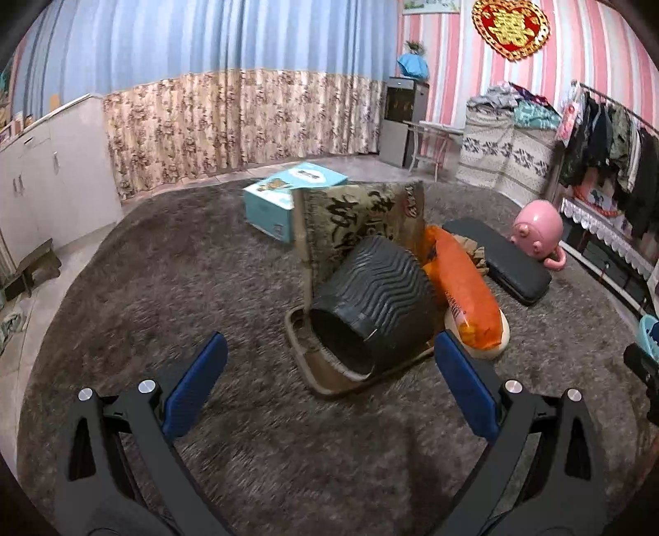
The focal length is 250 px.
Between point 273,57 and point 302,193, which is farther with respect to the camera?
point 273,57

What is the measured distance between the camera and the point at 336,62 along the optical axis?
198.5 cm

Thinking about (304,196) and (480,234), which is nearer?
(304,196)

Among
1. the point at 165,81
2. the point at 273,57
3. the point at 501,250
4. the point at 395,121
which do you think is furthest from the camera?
the point at 395,121

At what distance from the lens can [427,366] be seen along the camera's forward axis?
0.513 ft

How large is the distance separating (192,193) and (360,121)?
8.811 feet

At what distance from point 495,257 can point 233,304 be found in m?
0.281

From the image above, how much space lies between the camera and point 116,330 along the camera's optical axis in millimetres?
149

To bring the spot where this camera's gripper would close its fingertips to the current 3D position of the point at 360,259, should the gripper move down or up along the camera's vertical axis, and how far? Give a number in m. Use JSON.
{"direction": "up", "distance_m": 0.037}

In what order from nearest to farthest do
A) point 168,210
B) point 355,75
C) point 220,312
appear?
point 220,312 < point 168,210 < point 355,75

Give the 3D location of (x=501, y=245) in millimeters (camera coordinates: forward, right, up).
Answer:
(269, 218, 21)

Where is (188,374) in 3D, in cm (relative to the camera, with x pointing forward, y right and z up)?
(7.2, -4.8, -3.8)

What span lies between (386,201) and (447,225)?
164mm

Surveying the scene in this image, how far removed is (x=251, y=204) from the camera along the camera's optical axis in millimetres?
268

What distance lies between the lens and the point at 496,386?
6.6 cm

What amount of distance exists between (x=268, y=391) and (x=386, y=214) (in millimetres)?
146

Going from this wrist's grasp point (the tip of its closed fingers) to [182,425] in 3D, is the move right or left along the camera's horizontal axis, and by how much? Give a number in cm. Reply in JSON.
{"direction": "left", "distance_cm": 4.7}

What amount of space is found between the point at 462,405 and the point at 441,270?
0.390 ft

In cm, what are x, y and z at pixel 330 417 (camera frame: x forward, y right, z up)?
(12.7, 0.1, -8.9)

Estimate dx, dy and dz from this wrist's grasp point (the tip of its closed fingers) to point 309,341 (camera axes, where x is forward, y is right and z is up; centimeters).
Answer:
(4.1, -1.3, -2.0)

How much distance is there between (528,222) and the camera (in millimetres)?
262

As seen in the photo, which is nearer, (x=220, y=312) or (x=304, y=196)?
(x=304, y=196)

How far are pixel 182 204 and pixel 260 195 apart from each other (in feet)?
0.496

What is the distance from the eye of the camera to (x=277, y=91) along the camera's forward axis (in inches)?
75.25

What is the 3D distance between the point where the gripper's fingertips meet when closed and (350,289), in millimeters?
25

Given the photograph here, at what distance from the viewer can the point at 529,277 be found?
8.82 inches

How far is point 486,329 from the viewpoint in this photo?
0.145 m
